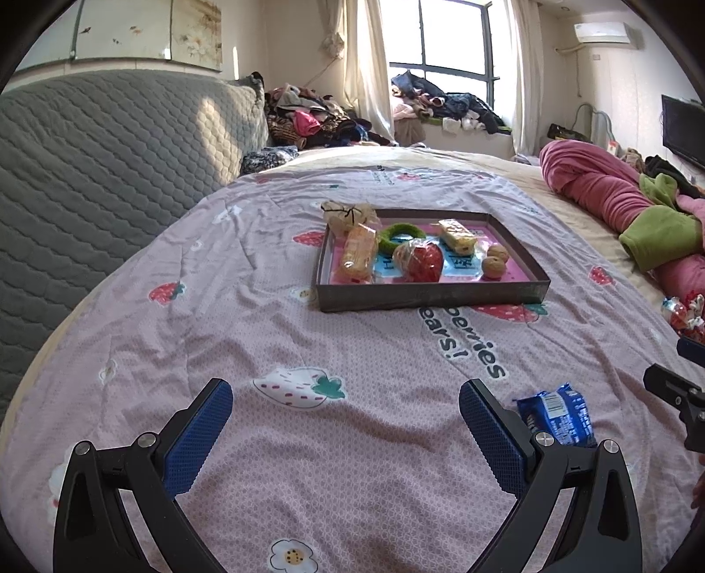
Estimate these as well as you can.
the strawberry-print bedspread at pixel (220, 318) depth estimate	29.1 centimetres
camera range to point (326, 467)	16.3 centimetres
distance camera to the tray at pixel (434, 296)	29.9 centimetres
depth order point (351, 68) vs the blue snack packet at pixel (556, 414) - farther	point (351, 68)
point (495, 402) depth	8.8 centimetres
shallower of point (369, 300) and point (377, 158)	point (369, 300)
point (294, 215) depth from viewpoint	52.6 centimetres
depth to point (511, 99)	192.6 centimetres
